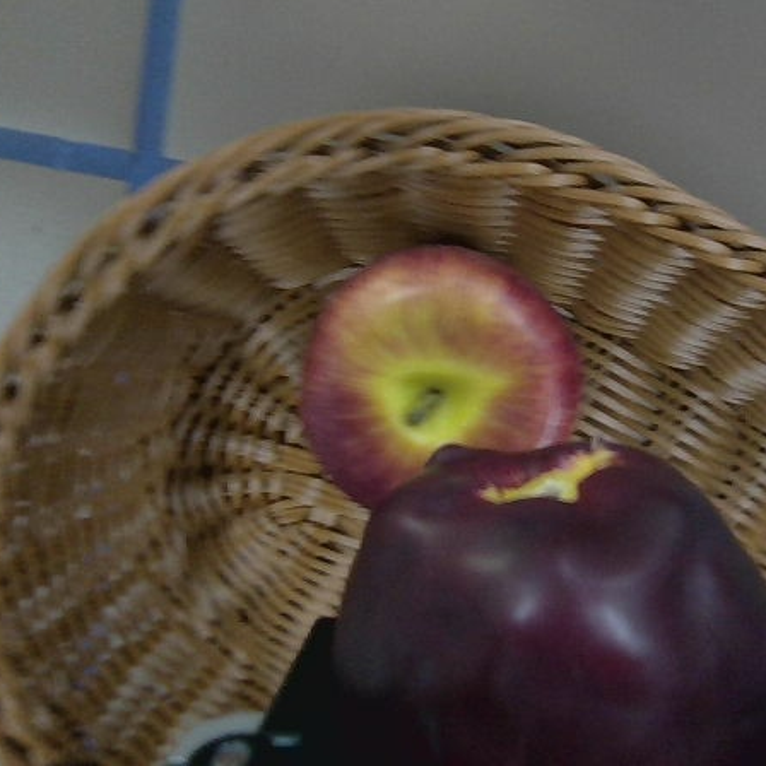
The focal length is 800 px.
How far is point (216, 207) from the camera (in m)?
0.196
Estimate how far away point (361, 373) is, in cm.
19.4
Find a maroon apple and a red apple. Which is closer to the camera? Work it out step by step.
Maroon apple: pixel (573, 630), depth ≈ 13.2 cm
Red apple: pixel (438, 373), depth ≈ 19.5 cm
Compare the depths: 13.2 < 19.5
Answer: maroon apple
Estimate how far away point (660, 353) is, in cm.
26.0
